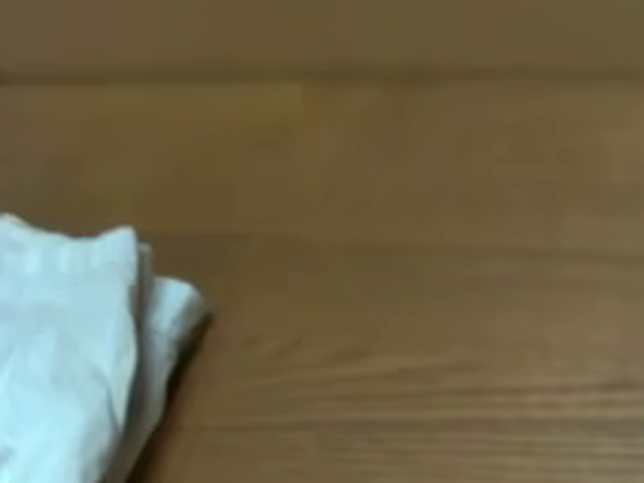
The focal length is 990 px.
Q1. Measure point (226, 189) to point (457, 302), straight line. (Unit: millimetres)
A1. 252

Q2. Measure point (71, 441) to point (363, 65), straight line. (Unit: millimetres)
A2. 388

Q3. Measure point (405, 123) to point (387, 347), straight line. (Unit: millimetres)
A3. 212

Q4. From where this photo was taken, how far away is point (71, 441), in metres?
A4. 0.608

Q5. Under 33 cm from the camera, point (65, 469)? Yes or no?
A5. No

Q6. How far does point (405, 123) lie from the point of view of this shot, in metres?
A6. 0.781

